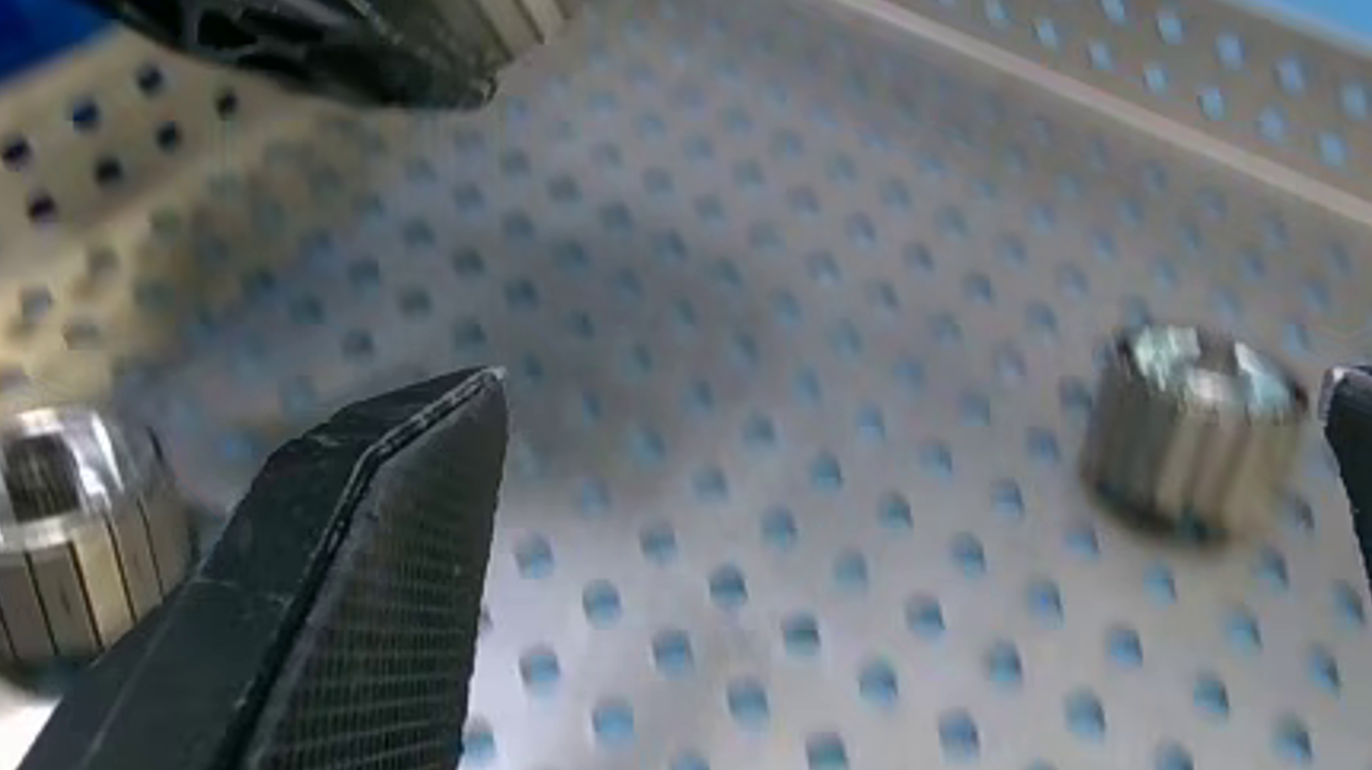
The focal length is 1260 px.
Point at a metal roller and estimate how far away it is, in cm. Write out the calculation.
Position in the image: (1192, 434)
Edges: (1093, 405), (1294, 455)
Apparent size = √((1294 - 1093)² + (455 - 405)²) = 207 px
Physical size ≈ 3.5 cm
Depth = focal length · physical size / apparent size = 1260 · 3.5 / 207 = 21.3 cm
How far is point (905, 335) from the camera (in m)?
0.250
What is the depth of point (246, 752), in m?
0.058
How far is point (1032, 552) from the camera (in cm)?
21.5
